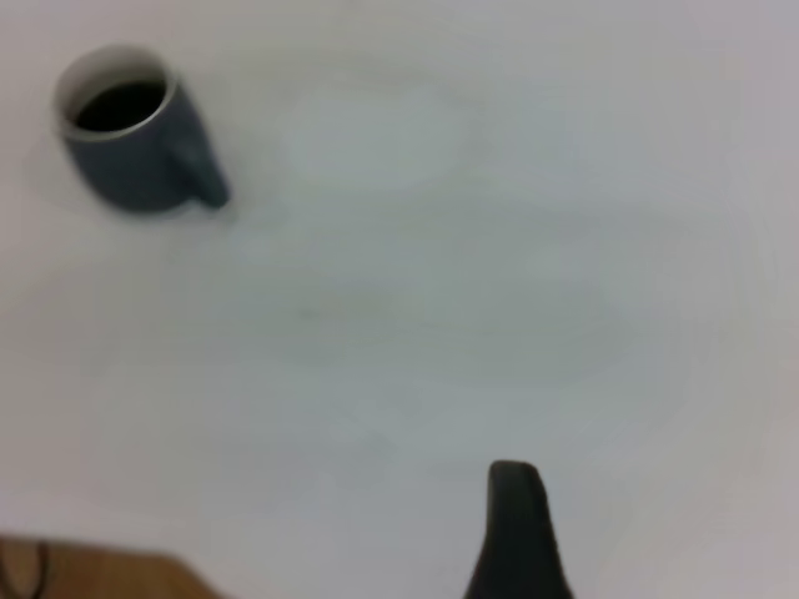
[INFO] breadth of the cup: 9 cm
